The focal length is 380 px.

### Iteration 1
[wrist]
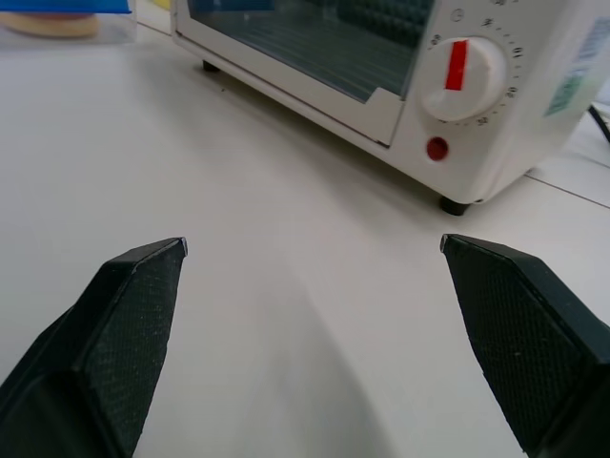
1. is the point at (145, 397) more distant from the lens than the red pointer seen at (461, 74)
Nope.
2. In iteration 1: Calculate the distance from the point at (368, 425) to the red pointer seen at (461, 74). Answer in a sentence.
Measured in 3D, the distance from the point at (368, 425) to the red pointer seen at (461, 74) is 15.7 centimetres.
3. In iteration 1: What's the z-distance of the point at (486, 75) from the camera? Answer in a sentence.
The estimated depth of the point at (486, 75) from the camera is 17.2 centimetres.

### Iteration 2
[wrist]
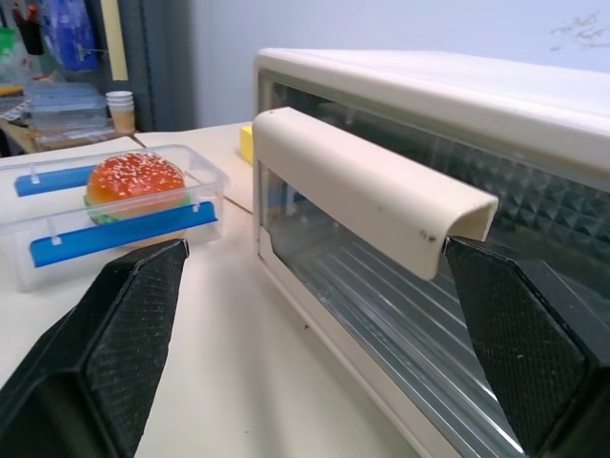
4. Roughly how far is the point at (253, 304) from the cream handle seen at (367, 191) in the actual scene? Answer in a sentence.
The distance of the point at (253, 304) from the cream handle seen at (367, 191) is about 21.4 centimetres.

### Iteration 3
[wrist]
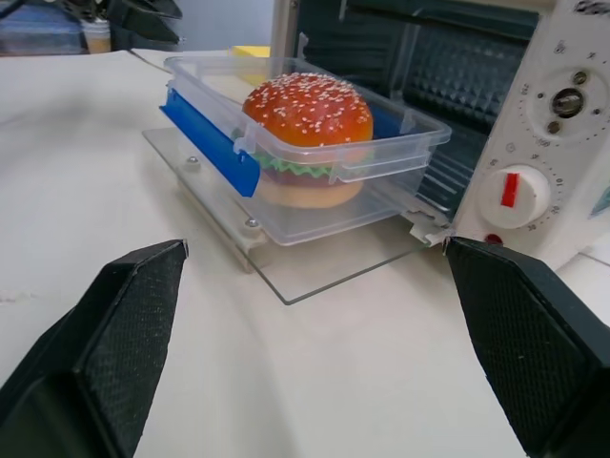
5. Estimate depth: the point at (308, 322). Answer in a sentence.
The point at (308, 322) sits 22.8 centimetres from the camera.
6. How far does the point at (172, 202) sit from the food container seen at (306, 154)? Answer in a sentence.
From the food container seen at (306, 154) to the point at (172, 202) it is 16.9 centimetres.
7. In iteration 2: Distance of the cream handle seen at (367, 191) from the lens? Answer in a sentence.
The range from the camera to the cream handle seen at (367, 191) is 12.3 centimetres.
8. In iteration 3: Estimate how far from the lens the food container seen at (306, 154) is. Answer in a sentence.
Seen from the camera, the food container seen at (306, 154) lies at a depth of 19.6 centimetres.
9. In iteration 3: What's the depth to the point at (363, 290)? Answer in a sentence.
The point at (363, 290) has a depth from the camera of 25.5 centimetres.
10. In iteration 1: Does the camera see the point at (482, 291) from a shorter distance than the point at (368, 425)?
Yep.
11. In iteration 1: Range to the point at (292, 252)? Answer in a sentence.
Along the camera's viewing axis, the point at (292, 252) is 18.8 centimetres out.
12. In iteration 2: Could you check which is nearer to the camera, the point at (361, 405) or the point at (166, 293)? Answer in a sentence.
Looking at the point at (361, 405) and the point at (166, 293), the camera sits closer to the point at (166, 293).
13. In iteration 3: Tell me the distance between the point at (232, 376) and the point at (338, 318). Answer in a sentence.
The distance of the point at (232, 376) from the point at (338, 318) is about 7.4 centimetres.
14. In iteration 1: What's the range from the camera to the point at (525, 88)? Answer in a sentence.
Relative to the camera, the point at (525, 88) sits at a depth of 17.1 centimetres.
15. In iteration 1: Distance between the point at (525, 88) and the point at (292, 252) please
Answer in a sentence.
A string stretched from the point at (525, 88) to the point at (292, 252) would measure 13.3 centimetres.
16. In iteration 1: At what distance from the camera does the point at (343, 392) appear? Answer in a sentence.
The point at (343, 392) has a depth from the camera of 13.1 centimetres.
